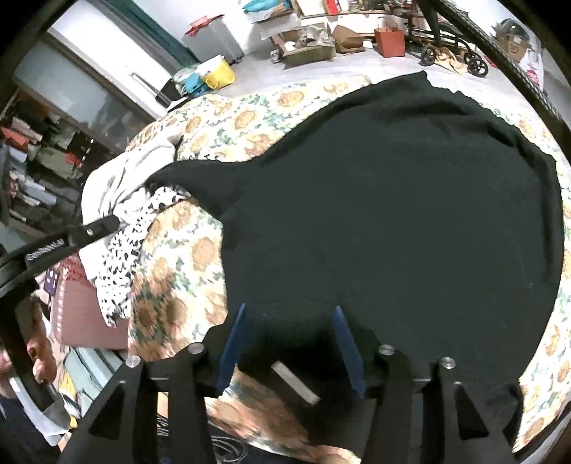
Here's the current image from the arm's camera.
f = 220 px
<question>Could you estimate how far the surface at (199, 309) is from the camera, in m? Answer in a sentence.</question>
<answer>It's about 0.268 m away.</answer>
<question>Compared with the surface at (354, 308), is the surface at (172, 249) closer to the camera? Return a boolean.</question>
<answer>false</answer>
<question>The surface at (218, 361) and the surface at (220, 251): how much farther off is the second one, in m? Tell me briefly.</question>
<answer>Around 0.184 m deeper.</answer>
<question>Is the surface at (347, 230) located more distant from the camera compared to the surface at (294, 126)? Return a boolean.</question>
<answer>false</answer>
<question>Say how far the surface at (199, 309) is from the surface at (220, 251). Use m. Answer in a sentence.</question>
<answer>I get 0.087 m.</answer>
